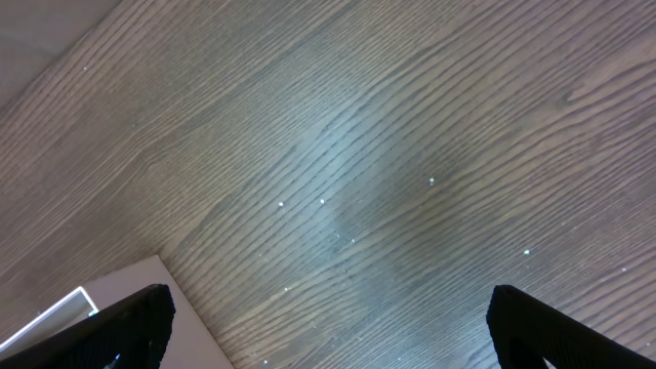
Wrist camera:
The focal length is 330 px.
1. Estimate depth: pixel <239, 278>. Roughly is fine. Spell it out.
three hundred seventy-one millimetres
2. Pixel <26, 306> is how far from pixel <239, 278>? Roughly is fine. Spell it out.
two hundred eighty-five millimetres
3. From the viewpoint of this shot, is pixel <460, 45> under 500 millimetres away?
yes
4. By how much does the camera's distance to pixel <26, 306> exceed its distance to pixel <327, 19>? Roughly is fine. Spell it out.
sixty-eight millimetres
